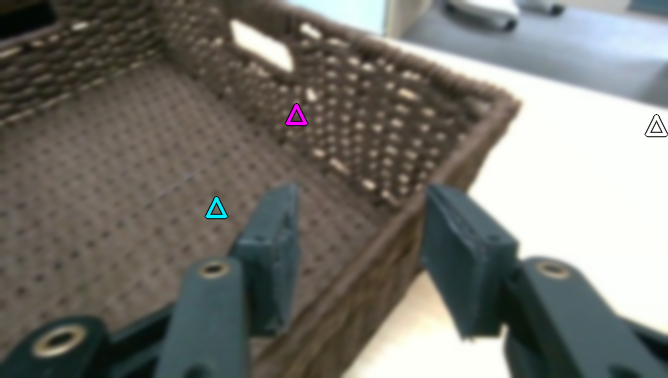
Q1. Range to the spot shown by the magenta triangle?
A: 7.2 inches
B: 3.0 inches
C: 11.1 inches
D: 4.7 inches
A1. C

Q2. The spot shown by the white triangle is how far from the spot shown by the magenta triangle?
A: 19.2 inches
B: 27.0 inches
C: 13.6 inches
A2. C

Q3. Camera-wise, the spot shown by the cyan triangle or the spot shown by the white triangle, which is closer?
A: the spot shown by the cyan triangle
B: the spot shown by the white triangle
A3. A

